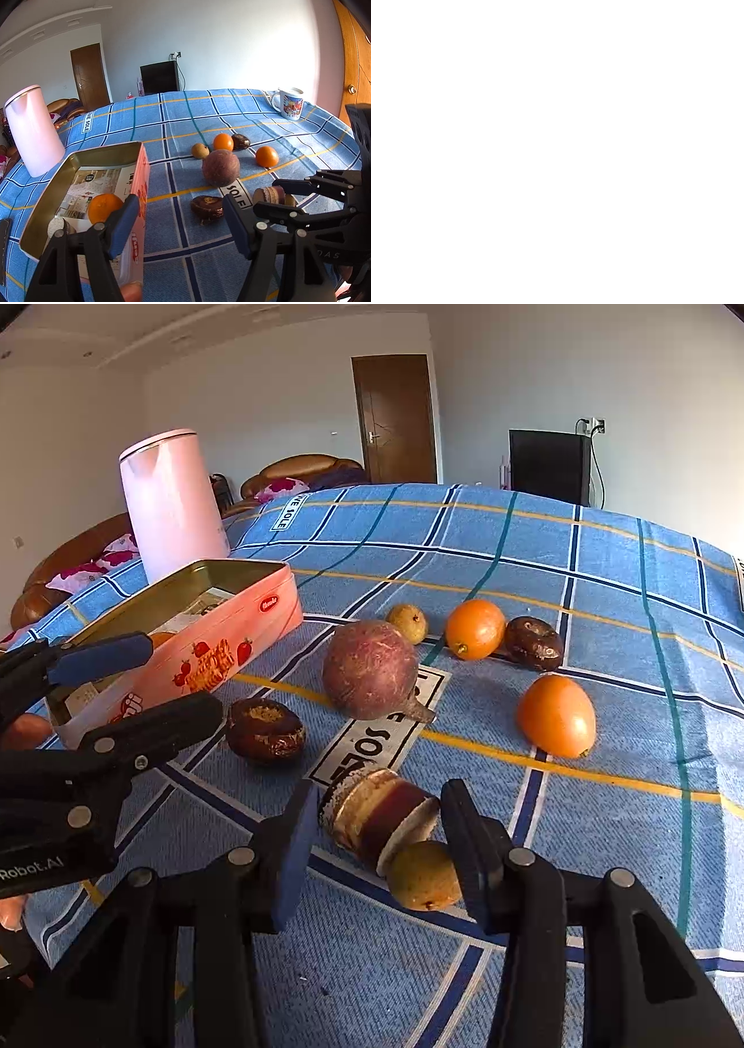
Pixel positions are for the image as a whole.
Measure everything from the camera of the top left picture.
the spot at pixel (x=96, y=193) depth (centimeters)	19.3
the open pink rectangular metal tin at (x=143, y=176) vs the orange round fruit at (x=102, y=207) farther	open pink rectangular metal tin
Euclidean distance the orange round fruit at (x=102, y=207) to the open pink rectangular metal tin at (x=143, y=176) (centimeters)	6.8
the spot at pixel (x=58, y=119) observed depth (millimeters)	2290
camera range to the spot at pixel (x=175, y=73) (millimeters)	1469
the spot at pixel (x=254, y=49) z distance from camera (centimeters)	94.6
